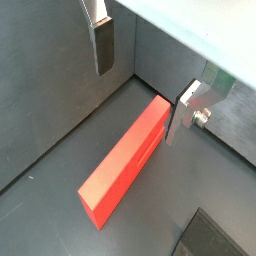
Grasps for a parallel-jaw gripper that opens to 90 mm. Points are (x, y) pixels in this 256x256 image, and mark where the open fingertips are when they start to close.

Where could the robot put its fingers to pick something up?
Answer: [[110, 140], [153, 177]]

